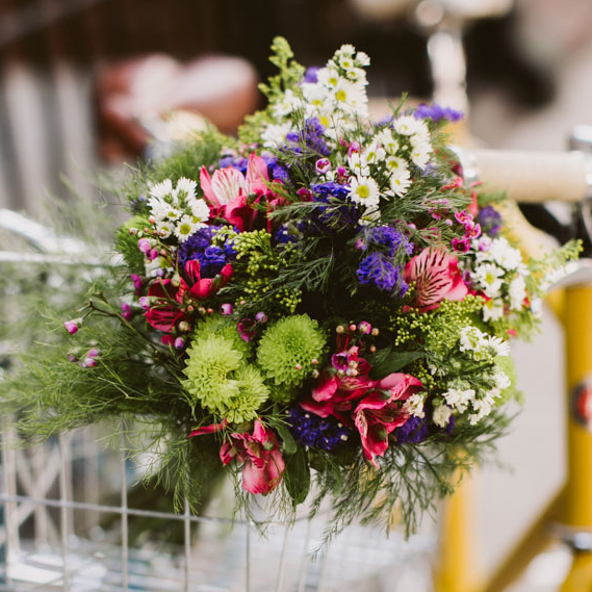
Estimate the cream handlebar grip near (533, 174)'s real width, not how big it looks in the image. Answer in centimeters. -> 3.5 cm
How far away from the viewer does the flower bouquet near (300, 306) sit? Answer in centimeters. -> 80.5 cm
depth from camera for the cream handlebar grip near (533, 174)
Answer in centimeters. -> 94.3 cm
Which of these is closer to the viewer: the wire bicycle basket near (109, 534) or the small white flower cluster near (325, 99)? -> the small white flower cluster
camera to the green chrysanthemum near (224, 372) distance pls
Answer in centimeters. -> 78.7 cm
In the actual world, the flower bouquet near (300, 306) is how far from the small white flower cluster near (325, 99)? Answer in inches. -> 5.3 in
